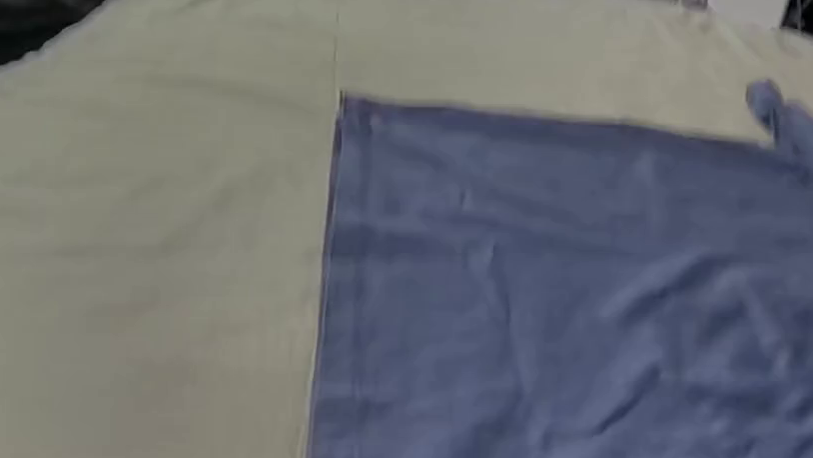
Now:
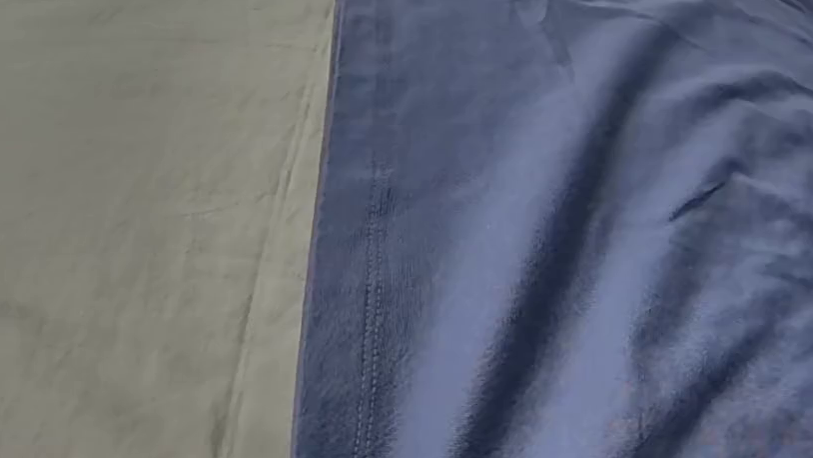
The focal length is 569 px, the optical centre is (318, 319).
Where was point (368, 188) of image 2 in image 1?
[359, 450]
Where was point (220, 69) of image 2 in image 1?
[240, 353]
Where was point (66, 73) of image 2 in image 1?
[119, 356]
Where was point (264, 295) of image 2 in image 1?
out of view
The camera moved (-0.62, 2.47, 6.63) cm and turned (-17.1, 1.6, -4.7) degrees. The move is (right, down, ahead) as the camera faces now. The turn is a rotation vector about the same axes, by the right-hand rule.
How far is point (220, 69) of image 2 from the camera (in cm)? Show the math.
Same point in image 1: (240, 353)
Lens distortion: too large to triangulate
Estimated depth ≈ 19.3 cm
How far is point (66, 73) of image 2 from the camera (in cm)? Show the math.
Same point in image 1: (119, 356)
Lens distortion: too large to triangulate
Estimated depth ≈ 19.0 cm
